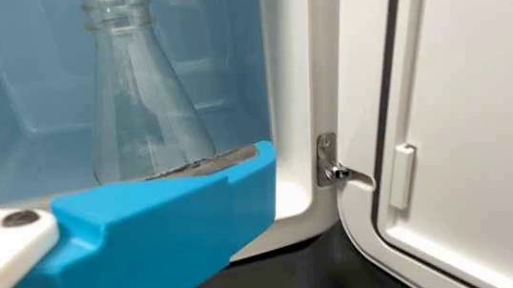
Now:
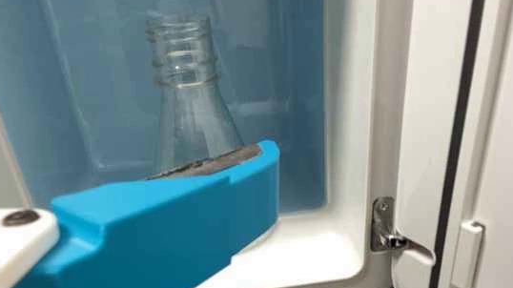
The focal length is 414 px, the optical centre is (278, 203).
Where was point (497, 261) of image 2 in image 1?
[428, 178]
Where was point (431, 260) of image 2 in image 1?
[372, 186]
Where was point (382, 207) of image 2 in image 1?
[326, 143]
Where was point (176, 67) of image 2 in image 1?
[107, 10]
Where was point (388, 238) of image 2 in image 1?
[333, 171]
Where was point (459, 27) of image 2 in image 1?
out of view
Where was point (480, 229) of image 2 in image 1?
[412, 150]
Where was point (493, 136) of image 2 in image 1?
[419, 61]
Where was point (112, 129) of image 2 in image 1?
[42, 91]
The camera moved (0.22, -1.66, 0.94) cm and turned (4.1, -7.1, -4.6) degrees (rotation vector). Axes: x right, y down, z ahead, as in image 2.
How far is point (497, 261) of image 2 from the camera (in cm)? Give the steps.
In image 1: (428, 178)
Lens distortion: small
With the camera's turn undone = (428, 178) rotated by (-4.1, 7.1, 4.6) degrees = (489, 222)
Shift in y = 222 - 261 = -39 px
Pixels from centre = 222 - 203 = 19 px
Depth = (focal length * move down - pixels from centre * move ahead) / shift = (414 * (-1.66) - 19 * 0.94) / (-39) = (-687.24 - 17.86) / (-39) = -705.1 / (-39) = 18.1 cm
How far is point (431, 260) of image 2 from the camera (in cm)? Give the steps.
In image 1: (372, 186)
Lens distortion: small
With the camera's turn undone = (372, 186) rotated by (-4.1, 7.1, 4.6) degrees = (428, 226)
Shift in y = 226 - 260 = -34 px
Pixels from centre = 226 - 203 = 23 px
Depth = (focal length * move down - pixels from centre * move ahead) / shift = (414 * (-1.66) - 23 * 0.94) / (-34) = (-687.24 - 21.62) / (-34) = -708.86 / (-34) = 20.8 cm
